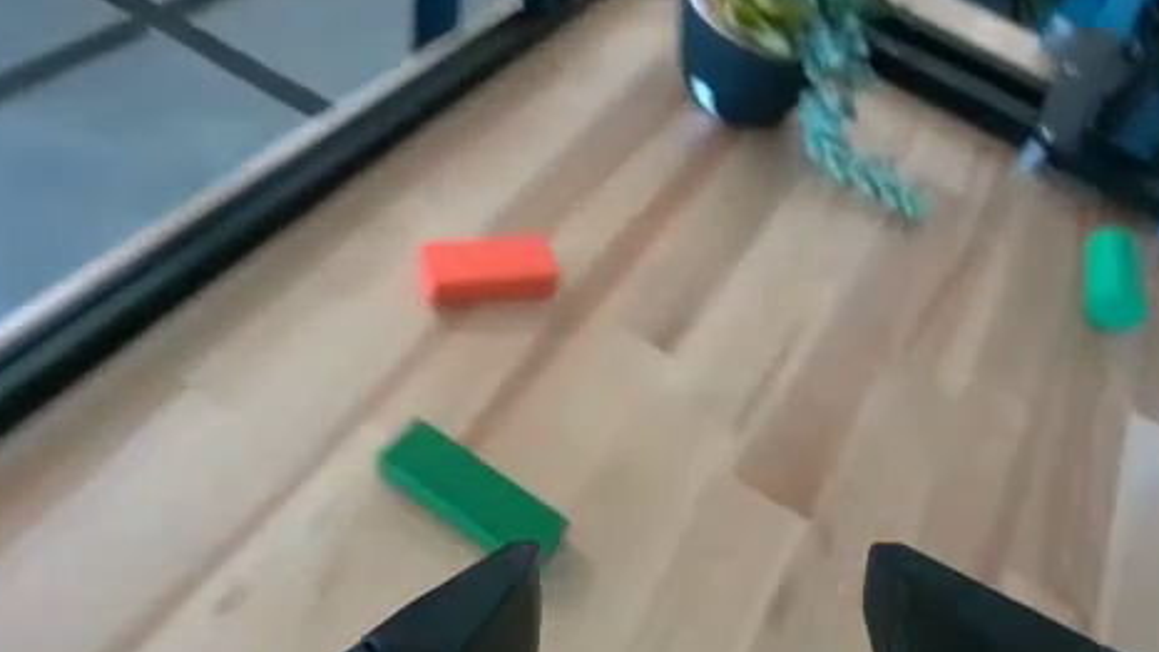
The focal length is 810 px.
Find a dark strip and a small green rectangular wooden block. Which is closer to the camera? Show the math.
Dark strip: pixel (287, 90), depth ≈ 175.3 cm
Small green rectangular wooden block: pixel (431, 469), depth ≈ 31.1 cm
Comparison: 31.1 < 175.3
Closer: small green rectangular wooden block
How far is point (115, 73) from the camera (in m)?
1.665
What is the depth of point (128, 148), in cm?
154.9
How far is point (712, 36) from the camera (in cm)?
45.8
